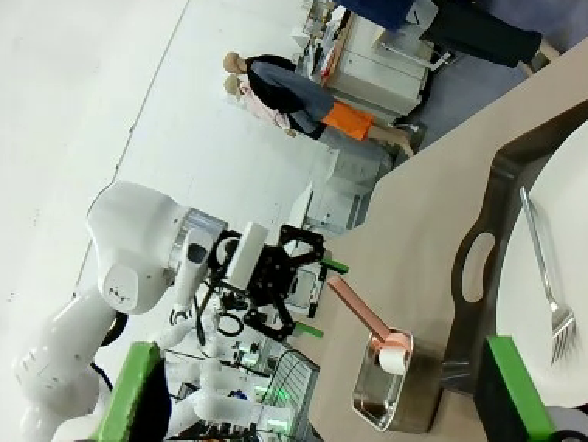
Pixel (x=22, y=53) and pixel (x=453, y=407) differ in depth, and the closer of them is pixel (x=453, y=407).
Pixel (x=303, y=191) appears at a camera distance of 5.2 m.
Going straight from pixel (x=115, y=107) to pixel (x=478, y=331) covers 4.8 m.
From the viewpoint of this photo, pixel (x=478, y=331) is 0.6 m away.
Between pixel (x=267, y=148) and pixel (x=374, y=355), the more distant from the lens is pixel (x=267, y=148).
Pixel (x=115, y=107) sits 4.9 m from the camera.
